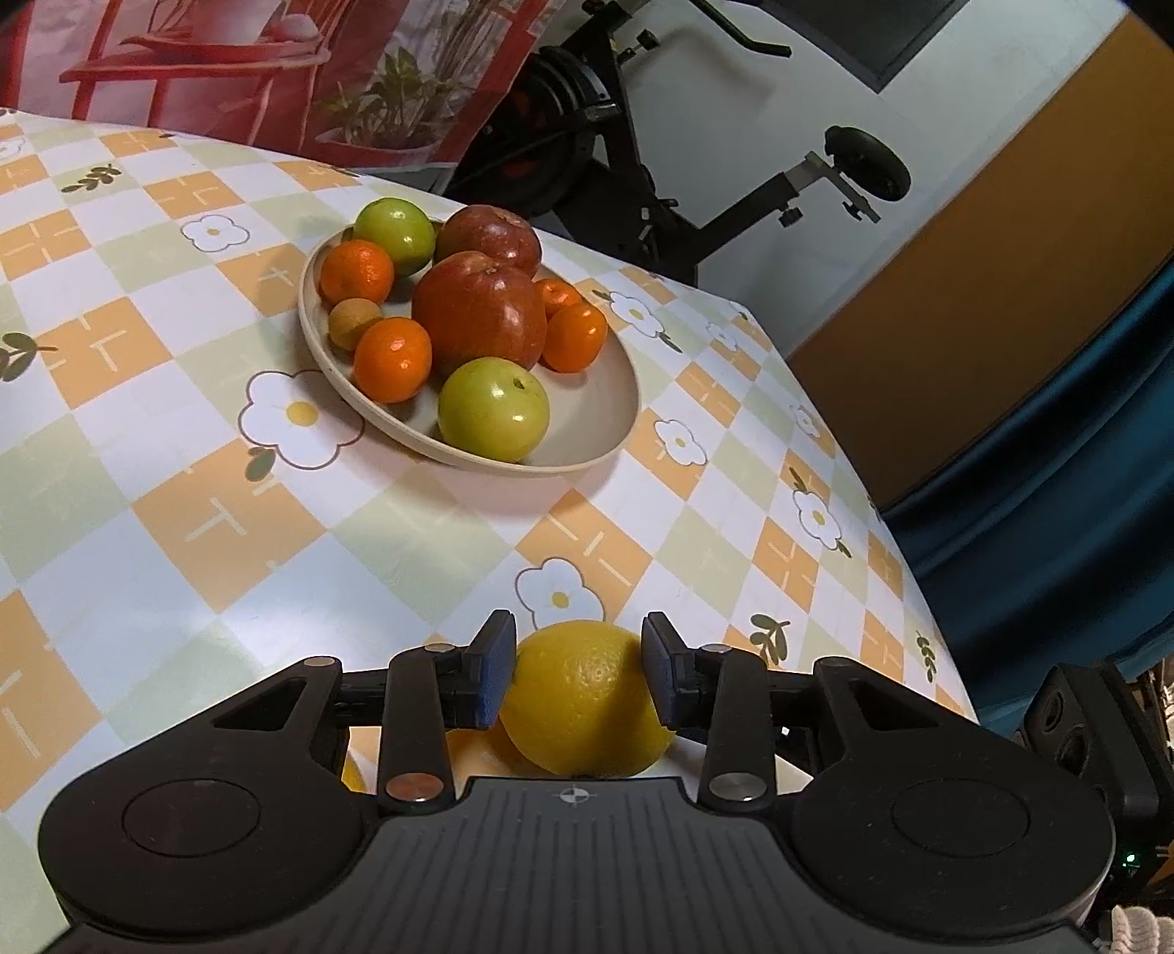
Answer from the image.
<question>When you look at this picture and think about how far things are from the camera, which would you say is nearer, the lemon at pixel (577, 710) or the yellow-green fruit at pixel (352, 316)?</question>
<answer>The lemon.</answer>
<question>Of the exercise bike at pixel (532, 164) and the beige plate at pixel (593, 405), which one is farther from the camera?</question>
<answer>The exercise bike.</answer>
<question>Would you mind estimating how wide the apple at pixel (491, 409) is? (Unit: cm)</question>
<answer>About 4.8 cm.</answer>
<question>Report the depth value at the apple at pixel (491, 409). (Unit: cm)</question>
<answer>About 21.7 cm.</answer>
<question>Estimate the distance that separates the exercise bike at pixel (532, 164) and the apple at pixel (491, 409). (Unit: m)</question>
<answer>About 1.218 m.</answer>
